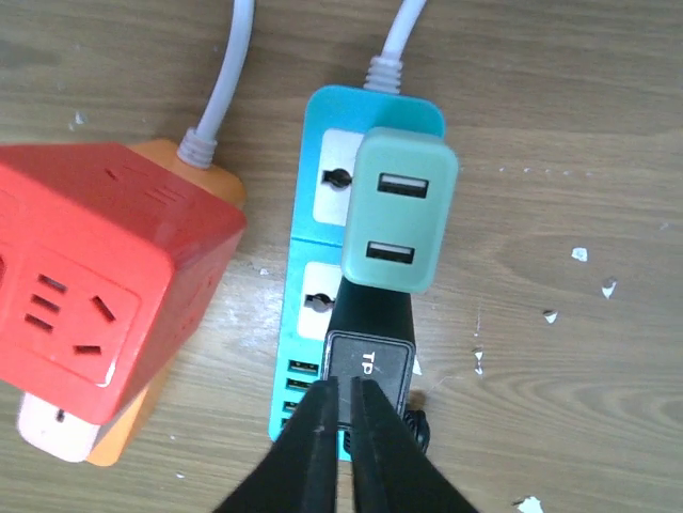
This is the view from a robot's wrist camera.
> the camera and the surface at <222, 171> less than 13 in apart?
Yes.
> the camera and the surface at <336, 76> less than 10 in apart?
Yes.
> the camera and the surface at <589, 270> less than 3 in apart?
No.
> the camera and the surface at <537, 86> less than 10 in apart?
Yes.
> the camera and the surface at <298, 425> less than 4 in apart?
Yes.
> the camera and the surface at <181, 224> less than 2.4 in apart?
No.
